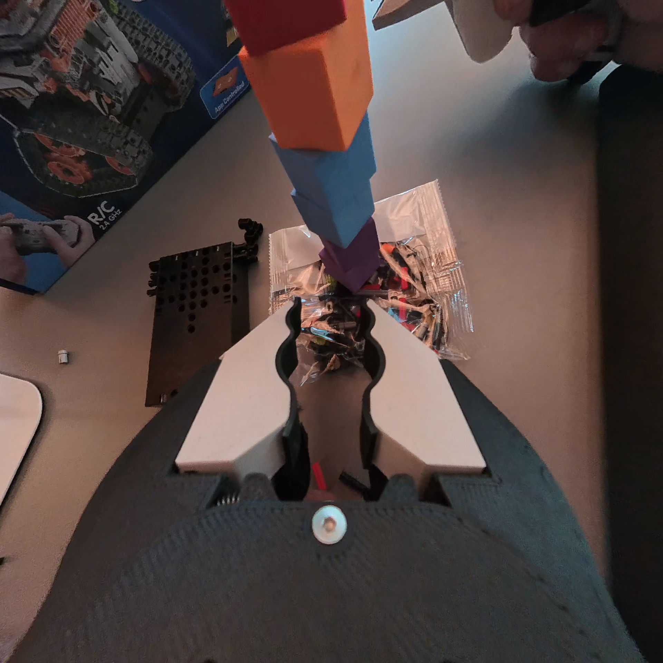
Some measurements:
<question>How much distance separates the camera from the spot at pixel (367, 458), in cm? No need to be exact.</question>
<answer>Roughly 8 centimetres</answer>
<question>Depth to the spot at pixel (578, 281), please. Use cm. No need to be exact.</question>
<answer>Roughly 17 centimetres</answer>
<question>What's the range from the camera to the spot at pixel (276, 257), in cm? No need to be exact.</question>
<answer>Roughly 21 centimetres</answer>
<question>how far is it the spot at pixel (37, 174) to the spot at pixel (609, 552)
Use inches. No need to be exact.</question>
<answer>Roughly 16 inches</answer>
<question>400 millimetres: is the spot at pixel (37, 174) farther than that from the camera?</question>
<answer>Nope</answer>
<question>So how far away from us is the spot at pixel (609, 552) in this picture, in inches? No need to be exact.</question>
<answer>Roughly 5 inches</answer>
